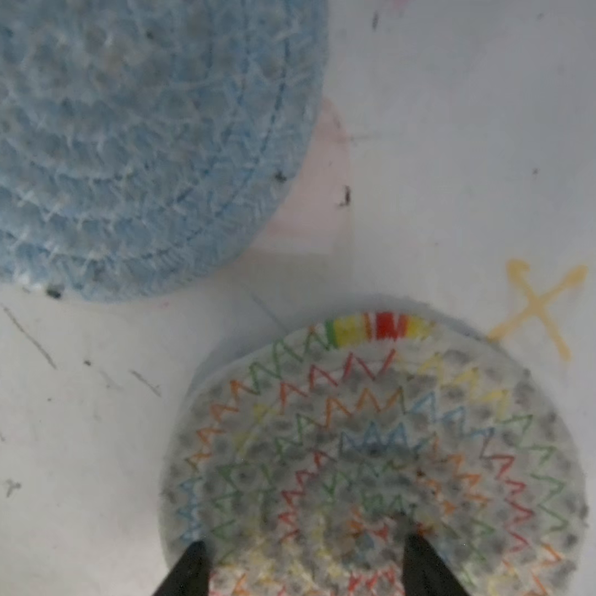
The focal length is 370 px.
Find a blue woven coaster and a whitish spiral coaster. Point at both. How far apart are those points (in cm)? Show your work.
Blue woven coaster: at (92, 136), depth ~ 7.9 cm
Whitish spiral coaster: at (379, 428), depth ~ 8.9 cm
Gap in the image plane ~ 8.7 cm
Depth gap = 8.9 - 7.9 = 1.0 cm
Total distance = sqrt(gap in the image plane**2 + depth gap**2) = sqrt(8.7**2 + 1.0**2) = 8.8 cm
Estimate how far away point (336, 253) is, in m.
0.087
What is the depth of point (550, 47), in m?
0.078
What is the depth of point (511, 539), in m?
0.092
